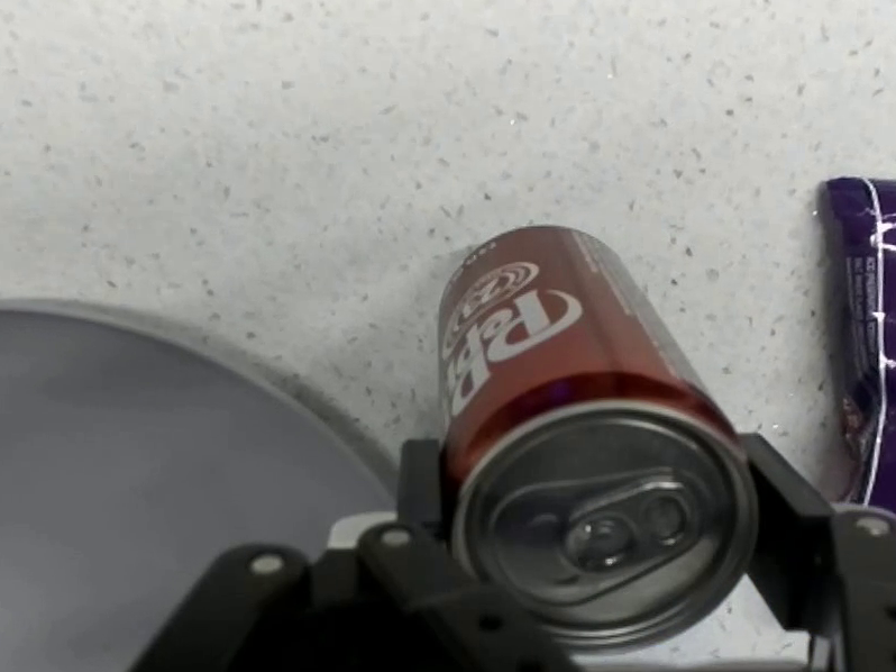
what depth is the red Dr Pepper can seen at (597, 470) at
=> Somewhere near 5.7 inches.
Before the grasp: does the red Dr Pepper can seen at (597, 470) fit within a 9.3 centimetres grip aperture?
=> Yes.
